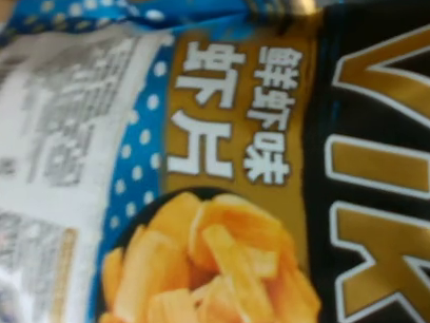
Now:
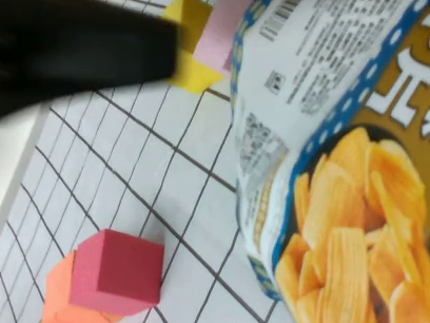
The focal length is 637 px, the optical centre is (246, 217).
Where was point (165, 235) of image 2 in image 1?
out of view
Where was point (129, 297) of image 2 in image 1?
out of view
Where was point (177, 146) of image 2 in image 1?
out of view
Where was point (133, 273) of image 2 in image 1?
out of view
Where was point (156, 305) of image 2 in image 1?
out of view
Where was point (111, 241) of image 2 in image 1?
out of view
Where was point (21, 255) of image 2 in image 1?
out of view
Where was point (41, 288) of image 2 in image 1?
out of view
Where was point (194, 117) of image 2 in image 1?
out of view
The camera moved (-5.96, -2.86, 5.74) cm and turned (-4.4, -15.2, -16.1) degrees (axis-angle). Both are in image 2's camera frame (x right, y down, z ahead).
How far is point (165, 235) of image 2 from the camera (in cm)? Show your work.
Match in image 1: out of view, so can't triangulate
Estimated depth ≈ 35.1 cm
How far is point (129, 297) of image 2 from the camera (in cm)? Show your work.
Match in image 1: out of view, so can't triangulate
Estimated depth ≈ 33.8 cm
